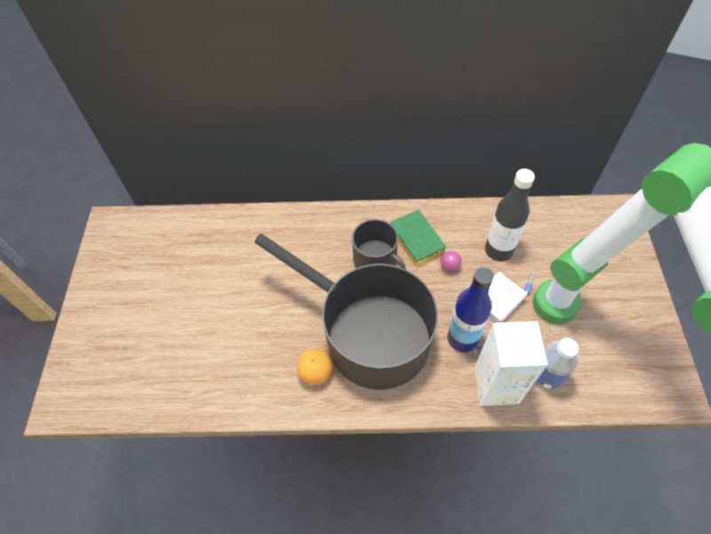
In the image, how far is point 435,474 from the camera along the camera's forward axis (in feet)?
5.952

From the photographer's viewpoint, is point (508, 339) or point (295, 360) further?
point (295, 360)

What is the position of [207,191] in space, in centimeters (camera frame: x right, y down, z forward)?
(-38.9, -19.8, 145.9)

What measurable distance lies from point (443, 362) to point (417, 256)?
0.221 meters

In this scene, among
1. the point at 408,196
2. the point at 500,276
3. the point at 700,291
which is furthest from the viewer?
the point at 700,291

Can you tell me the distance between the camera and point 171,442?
6.196ft

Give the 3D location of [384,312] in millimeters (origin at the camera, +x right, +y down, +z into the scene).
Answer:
(56, 89, 1080)

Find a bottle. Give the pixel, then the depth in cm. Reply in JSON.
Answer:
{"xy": [509, 219], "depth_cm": 102.2}

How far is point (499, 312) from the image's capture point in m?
1.049

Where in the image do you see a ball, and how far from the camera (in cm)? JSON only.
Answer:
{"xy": [451, 261], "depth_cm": 109.7}

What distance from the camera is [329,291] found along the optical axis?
38.61 inches

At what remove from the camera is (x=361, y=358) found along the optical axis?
1.032 m

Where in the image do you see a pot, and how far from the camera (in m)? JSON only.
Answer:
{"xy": [372, 319], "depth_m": 1.073}

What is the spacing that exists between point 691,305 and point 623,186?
0.597 m

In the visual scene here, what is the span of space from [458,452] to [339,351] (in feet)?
3.636

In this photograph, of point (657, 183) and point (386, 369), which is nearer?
point (657, 183)

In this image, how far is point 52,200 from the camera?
8.063 feet

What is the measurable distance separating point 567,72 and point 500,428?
2.393ft

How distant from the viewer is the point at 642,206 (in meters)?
0.744

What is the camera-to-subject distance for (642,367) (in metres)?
1.014
